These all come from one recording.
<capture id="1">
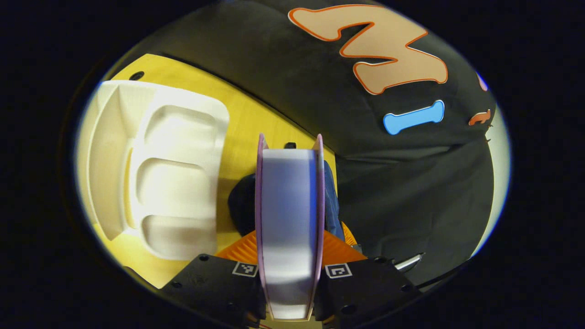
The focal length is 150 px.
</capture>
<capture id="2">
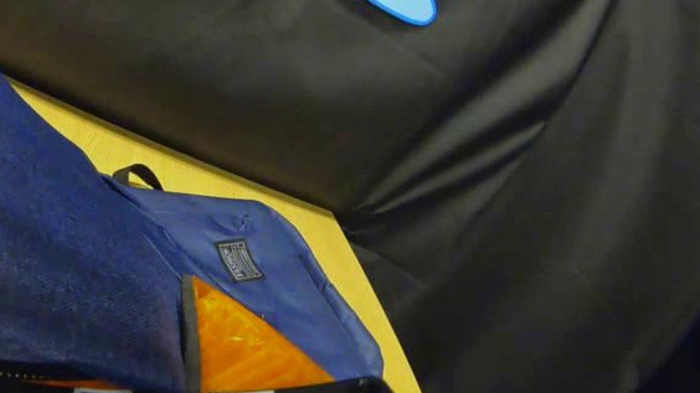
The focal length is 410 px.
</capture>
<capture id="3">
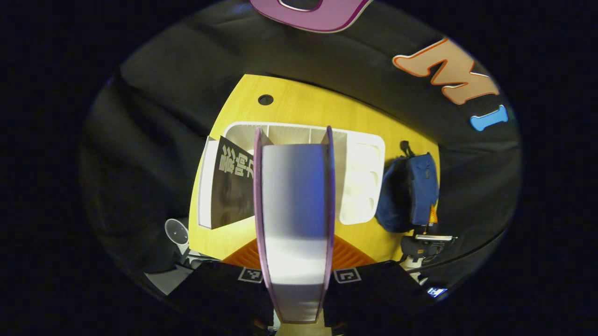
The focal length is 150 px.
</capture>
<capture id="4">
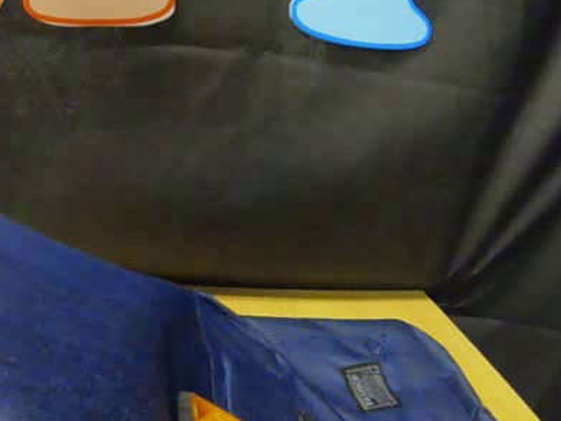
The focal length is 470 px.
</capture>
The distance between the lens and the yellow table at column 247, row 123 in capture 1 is 41.7 centimeters.
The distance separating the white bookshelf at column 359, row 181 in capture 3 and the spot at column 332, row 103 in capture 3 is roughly 38.3 centimeters.
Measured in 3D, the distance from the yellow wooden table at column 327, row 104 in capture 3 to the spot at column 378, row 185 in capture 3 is 39.4 centimeters.
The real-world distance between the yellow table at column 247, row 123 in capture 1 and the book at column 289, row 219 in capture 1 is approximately 41.5 centimeters.
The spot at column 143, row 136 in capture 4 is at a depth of 46.3 centimeters.
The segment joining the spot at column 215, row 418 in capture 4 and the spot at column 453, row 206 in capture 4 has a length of 51.8 centimeters.
